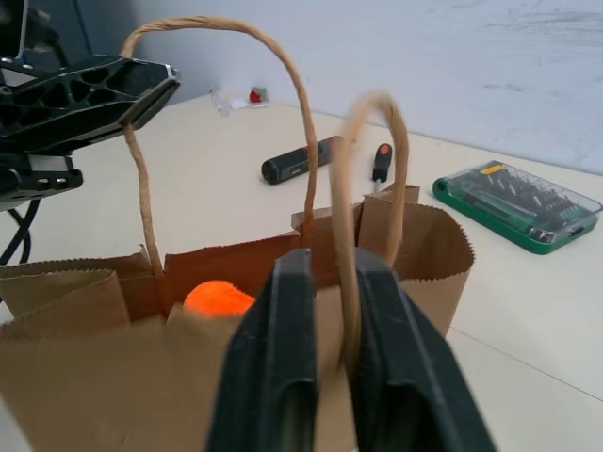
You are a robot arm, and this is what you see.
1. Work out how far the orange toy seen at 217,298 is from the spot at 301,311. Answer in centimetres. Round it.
15 centimetres
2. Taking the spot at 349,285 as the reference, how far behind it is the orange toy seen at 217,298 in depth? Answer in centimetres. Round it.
14 centimetres
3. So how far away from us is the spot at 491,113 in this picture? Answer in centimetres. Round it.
64 centimetres
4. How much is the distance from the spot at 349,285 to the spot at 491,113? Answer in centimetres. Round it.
69 centimetres
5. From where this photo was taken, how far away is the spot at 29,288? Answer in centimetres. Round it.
17 centimetres
